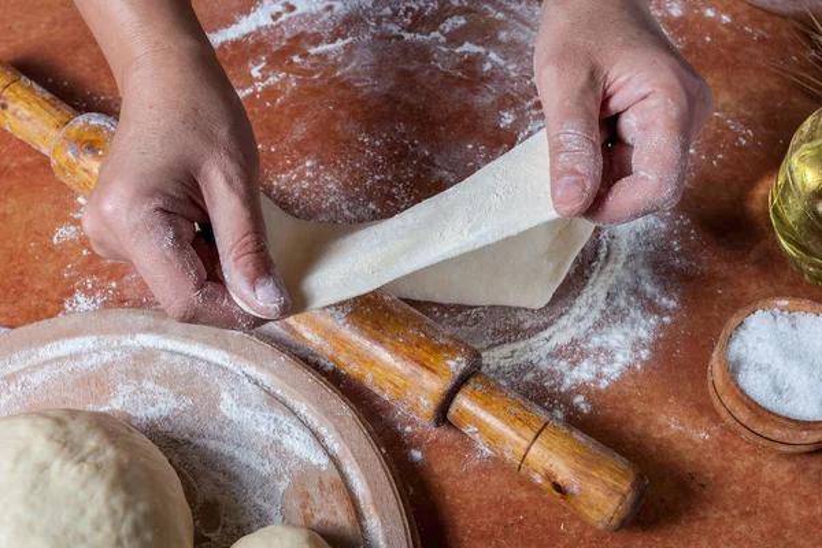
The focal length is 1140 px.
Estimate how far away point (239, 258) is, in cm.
61.6
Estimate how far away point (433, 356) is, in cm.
67.9
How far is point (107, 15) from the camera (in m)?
0.697
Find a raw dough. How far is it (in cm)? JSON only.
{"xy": [440, 243], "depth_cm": 64.7}
